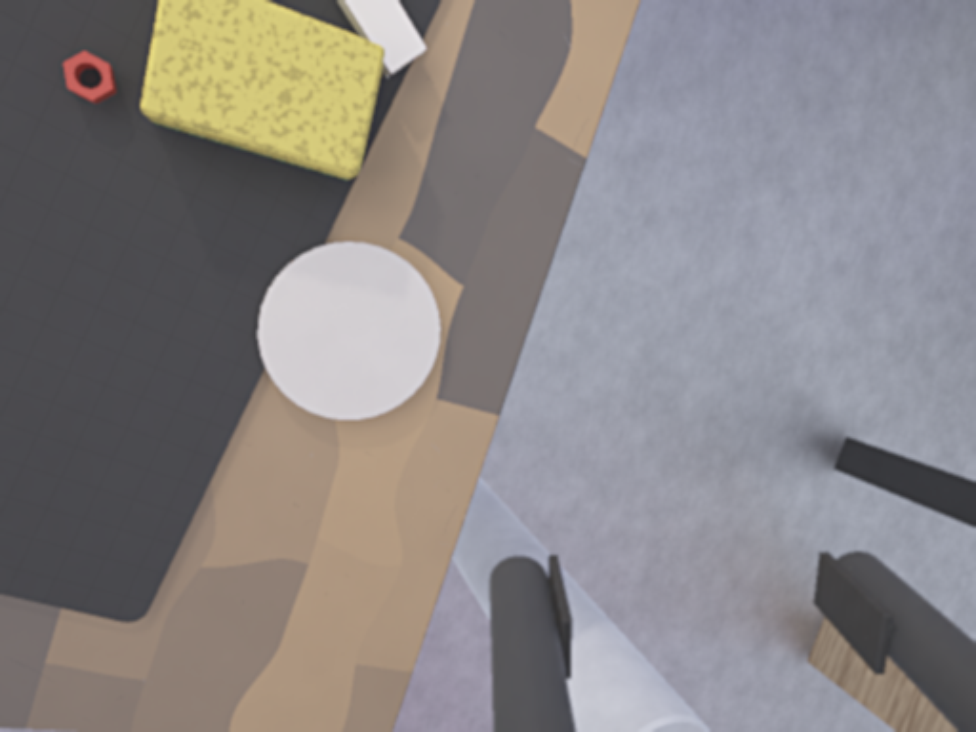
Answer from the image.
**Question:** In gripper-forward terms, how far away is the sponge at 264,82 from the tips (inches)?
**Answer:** 6.4 inches

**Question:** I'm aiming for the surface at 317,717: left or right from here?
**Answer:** Left

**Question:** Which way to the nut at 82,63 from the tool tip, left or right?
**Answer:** Left

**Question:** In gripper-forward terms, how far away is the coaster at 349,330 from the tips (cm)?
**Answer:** 19.3 centimetres

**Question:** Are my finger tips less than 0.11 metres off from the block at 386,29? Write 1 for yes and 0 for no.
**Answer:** 0

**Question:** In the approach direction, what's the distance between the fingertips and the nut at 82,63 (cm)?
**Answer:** 15.9 centimetres

